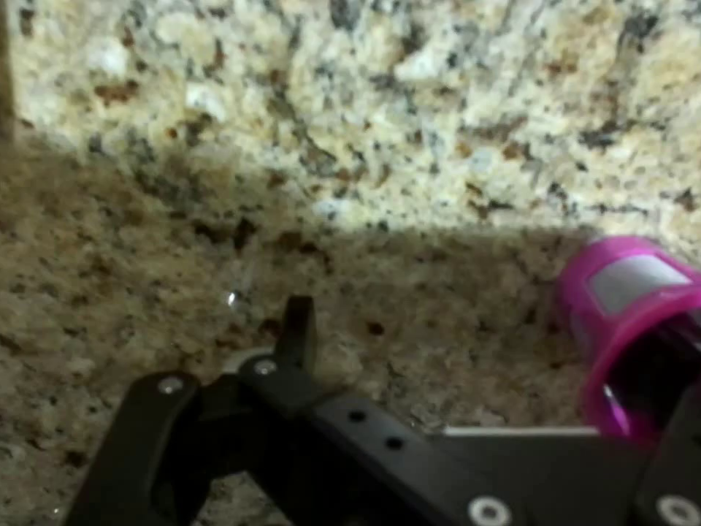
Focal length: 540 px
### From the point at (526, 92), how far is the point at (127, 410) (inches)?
Around 4.7 in

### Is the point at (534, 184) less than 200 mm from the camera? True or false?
True

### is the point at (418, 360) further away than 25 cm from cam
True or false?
False

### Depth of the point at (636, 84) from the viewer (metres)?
Around 0.137 m

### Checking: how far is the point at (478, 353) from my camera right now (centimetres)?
Around 17.8 cm

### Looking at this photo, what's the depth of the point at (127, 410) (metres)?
Around 0.102 m

